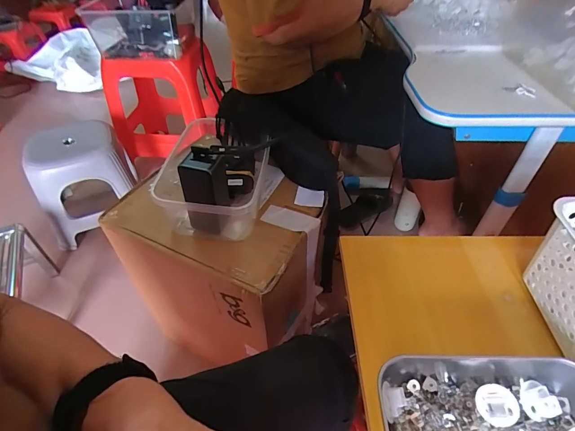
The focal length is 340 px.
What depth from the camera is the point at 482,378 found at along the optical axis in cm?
32.4

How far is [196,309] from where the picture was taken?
2.203ft

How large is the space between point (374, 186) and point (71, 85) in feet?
6.875

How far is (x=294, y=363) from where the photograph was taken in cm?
42.2

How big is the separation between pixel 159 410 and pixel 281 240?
36.9 centimetres

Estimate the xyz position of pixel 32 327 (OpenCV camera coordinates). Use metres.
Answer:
(-0.202, 0.089, 0.265)

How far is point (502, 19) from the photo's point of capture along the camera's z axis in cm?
70.6

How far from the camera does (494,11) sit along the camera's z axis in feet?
2.340

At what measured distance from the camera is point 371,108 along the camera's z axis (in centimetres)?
75.3

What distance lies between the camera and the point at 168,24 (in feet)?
3.916

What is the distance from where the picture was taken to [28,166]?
3.403ft

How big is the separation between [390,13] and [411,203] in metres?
0.578

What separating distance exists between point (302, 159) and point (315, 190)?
0.084m

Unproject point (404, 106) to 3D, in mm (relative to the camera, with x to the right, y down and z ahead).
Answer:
(269, -252, 775)

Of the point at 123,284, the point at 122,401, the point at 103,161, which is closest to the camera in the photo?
the point at 122,401

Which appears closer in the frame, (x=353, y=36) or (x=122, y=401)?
(x=122, y=401)

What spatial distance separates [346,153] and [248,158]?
99.0 cm

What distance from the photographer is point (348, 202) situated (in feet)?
4.107

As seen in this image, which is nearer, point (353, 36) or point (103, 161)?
point (353, 36)

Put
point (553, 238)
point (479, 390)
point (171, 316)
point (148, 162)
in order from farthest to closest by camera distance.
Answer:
point (148, 162), point (171, 316), point (553, 238), point (479, 390)

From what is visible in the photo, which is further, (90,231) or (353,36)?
(90,231)

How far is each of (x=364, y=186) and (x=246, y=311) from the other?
896 millimetres

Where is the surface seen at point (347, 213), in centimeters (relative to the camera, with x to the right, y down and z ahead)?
(22.9, -0.8, 129.3)
